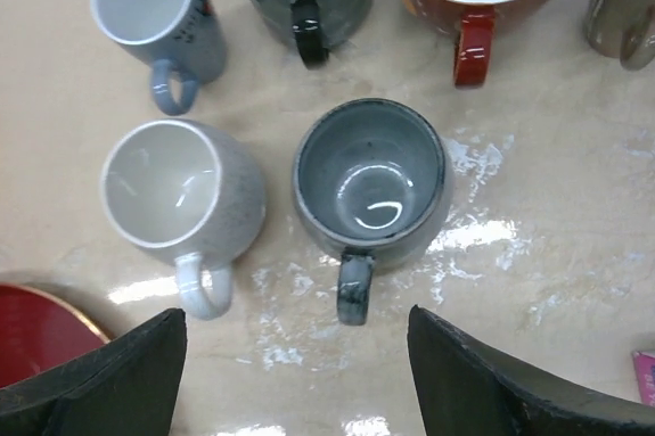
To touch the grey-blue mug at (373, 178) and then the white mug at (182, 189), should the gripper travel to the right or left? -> left
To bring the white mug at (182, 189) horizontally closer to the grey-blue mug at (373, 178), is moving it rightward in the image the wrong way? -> no
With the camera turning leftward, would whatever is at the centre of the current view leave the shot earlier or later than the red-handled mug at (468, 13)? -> later
